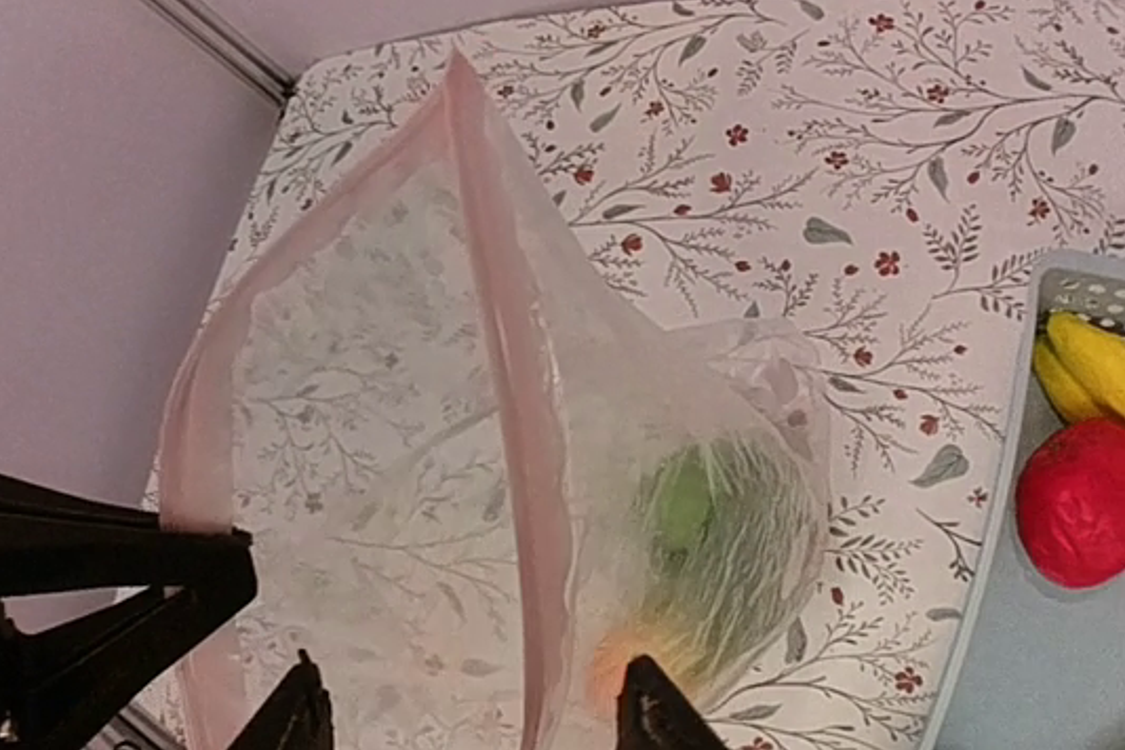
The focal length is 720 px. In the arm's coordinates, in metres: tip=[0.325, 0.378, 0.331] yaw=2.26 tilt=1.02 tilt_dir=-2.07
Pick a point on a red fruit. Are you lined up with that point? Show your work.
Red fruit: pixel (1075, 487)
Where the gripper would land, going straight down: (776, 645)
Offset right in the image ≈ 0.157 m
Offset up in the image ≈ 0.040 m
Image right, in the arm's axes = (cos(yaw), sin(yaw)) = (cos(2.26), sin(2.26)) = (-0.636, 0.772)
Image up, in the arm's axes = (-sin(yaw), cos(yaw)) = (-0.772, -0.636)
Move = offset right × image right + offset up × image up = 0.157 × (-0.636, 0.772) + 0.040 × (-0.772, -0.636) = (-0.131, 0.096) m
New position = tip + move = (0.325, 0.378) + (-0.131, 0.096) = (0.194, 0.474) m
Distance to move = √((-0.131)² + 0.096²) = 0.162 m
Lined up (within 0.02 m)? 0.162 ≥ 0.02, so no
